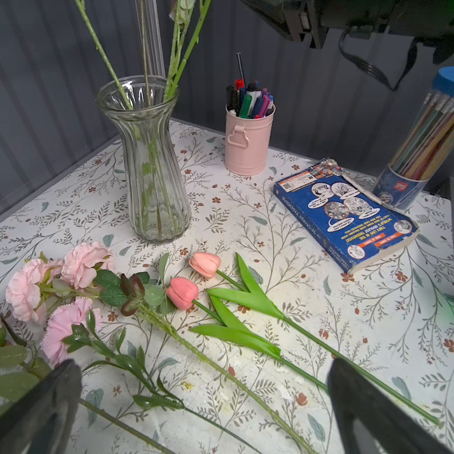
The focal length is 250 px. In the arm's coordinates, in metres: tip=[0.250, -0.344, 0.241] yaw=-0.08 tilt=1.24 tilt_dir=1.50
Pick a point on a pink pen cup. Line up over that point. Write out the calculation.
Pink pen cup: pixel (248, 133)
Spot straight below the gripper: (212, 445)
Offset right in the image ≈ 0.083 m
Offset up in the image ≈ 0.409 m
Image right, in the arm's axes = (cos(yaw), sin(yaw)) = (cos(-0.08), sin(-0.08)) = (0.997, -0.080)
Image up, in the arm's axes = (-sin(yaw), cos(yaw)) = (0.080, 0.997)
Move = offset right * image right + offset up * image up = 0.083 * (0.997, -0.080) + 0.409 * (0.080, 0.997) = (0.115, 0.401) m
Goal = tip + move = (0.250, -0.344) + (0.115, 0.401) = (0.365, 0.057) m
Distance to move = sqrt(0.115^2 + 0.401^2) = 0.417 m
Lined up already (within 0.02 m)? 0.417 >= 0.02, so no
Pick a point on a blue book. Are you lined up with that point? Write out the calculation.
Blue book: pixel (359, 227)
Spot straight below the gripper: (212, 445)
Offset right in the image ≈ 0.239 m
Offset up in the image ≈ 0.245 m
Image right, in the arm's axes = (cos(yaw), sin(yaw)) = (cos(-0.08), sin(-0.08)) = (0.997, -0.080)
Image up, in the arm's axes = (-sin(yaw), cos(yaw)) = (0.080, 0.997)
Move = offset right * image right + offset up * image up = 0.239 * (0.997, -0.080) + 0.245 * (0.080, 0.997) = (0.258, 0.225) m
Goal = tip + move = (0.250, -0.344) + (0.258, 0.225) = (0.508, -0.119) m
Distance to move = sqrt(0.258^2 + 0.225^2) = 0.342 m
Lined up (within 0.02 m)? 0.342 >= 0.02, so no
